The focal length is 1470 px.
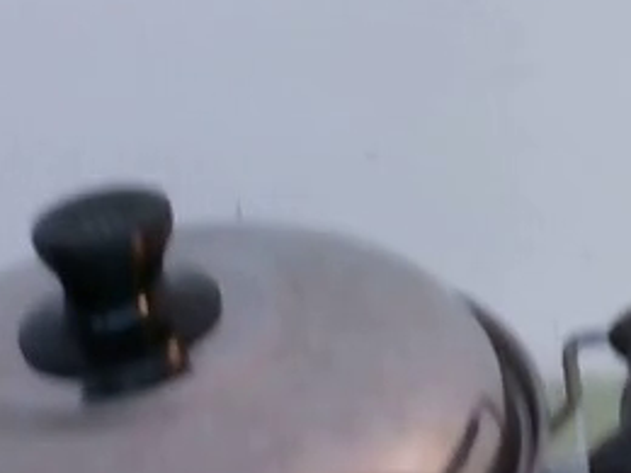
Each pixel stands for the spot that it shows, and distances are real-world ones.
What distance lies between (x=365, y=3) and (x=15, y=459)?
0.259m

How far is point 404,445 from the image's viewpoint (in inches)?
15.34

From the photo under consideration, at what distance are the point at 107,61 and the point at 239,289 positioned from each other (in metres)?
0.192

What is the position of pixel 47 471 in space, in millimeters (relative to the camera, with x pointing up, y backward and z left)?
(-59, -385, 67)

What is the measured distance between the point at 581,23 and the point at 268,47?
127 mm

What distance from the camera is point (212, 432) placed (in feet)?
1.288

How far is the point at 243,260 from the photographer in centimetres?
48.0

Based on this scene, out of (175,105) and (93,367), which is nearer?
(93,367)

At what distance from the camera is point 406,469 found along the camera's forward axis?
1.256 feet

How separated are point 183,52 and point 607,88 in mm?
174

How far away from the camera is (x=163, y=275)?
439mm

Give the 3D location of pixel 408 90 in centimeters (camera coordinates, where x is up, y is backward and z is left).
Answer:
(5.9, -59.5, -3.8)

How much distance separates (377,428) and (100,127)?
0.279m

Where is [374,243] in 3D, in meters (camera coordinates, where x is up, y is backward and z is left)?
(-0.003, -0.633, -0.025)

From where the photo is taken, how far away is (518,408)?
16.71 inches

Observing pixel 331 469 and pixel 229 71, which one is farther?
pixel 229 71

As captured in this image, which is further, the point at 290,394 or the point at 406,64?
the point at 406,64

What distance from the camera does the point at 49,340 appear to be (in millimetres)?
434

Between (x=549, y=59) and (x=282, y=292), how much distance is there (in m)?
0.180

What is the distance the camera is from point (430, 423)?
0.399 meters

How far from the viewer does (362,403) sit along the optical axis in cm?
40.3
